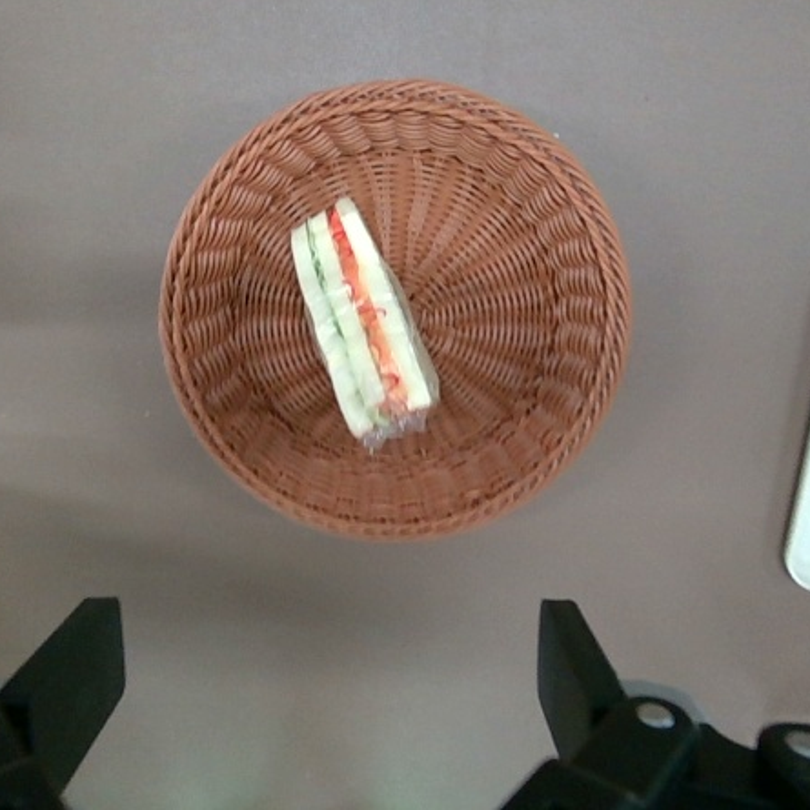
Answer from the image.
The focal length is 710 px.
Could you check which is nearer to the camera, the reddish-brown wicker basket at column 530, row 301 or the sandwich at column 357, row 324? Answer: The sandwich.
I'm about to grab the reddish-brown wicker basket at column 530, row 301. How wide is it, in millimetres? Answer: 291mm.
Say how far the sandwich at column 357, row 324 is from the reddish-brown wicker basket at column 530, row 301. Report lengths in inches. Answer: 5.6in.
